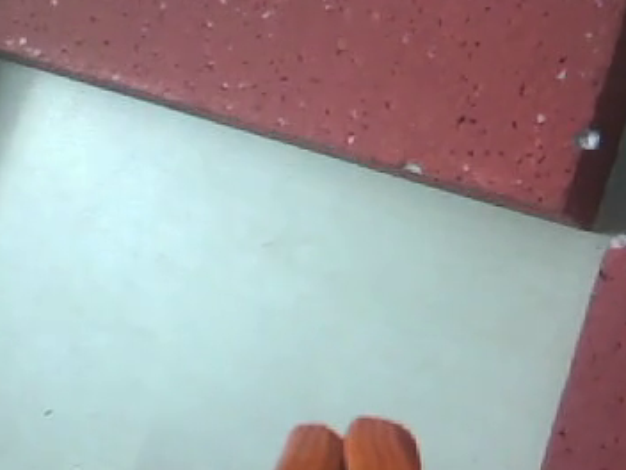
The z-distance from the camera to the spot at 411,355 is twenty-seven centimetres.
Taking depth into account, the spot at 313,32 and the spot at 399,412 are twelve centimetres apart.
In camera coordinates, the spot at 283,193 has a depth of twenty-nine centimetres.
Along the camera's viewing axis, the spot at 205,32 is twenty-five centimetres out.
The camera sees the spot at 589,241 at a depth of twenty-five centimetres.
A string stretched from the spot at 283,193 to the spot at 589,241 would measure ten centimetres.
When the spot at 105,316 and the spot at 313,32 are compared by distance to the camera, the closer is the spot at 313,32.
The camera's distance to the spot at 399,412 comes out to twenty-seven centimetres.
